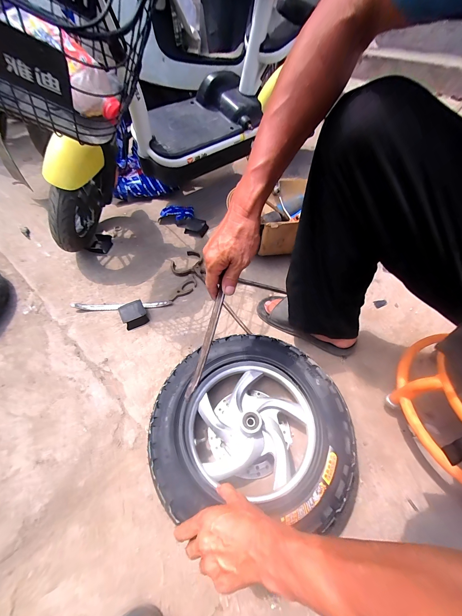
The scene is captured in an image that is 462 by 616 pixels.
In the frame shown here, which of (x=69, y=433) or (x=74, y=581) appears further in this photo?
(x=69, y=433)

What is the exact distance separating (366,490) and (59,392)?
2.324 ft

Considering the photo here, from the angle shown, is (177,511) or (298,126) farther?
(177,511)

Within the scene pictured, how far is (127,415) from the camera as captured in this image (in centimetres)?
57.7

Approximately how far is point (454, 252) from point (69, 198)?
32.62 inches

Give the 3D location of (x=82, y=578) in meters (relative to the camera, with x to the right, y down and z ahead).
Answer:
(-0.251, 0.458, 0.425)

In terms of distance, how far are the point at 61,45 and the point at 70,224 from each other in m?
0.389

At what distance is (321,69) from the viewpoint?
28.7 cm

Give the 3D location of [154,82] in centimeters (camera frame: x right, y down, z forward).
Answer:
(-32.5, -95.7, 106.4)

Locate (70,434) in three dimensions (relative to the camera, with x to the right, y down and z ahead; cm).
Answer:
(-35.3, 27.8, 55.4)

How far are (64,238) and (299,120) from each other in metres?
0.712

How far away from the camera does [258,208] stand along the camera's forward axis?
0.347m

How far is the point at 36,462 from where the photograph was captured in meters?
0.524

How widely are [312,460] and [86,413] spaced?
50.1 cm

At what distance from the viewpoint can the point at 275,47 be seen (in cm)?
85.5

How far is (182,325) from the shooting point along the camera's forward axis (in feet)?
2.364

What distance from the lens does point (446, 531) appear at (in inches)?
17.70

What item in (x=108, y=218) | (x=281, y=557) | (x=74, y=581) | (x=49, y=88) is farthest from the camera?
(x=108, y=218)

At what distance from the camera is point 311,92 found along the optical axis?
0.298 metres

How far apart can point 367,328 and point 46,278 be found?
1034mm

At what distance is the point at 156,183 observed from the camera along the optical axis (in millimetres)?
1035

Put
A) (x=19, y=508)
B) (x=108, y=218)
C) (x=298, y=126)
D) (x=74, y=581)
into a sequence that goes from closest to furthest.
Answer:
(x=298, y=126) → (x=74, y=581) → (x=19, y=508) → (x=108, y=218)

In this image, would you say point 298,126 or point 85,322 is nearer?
point 298,126
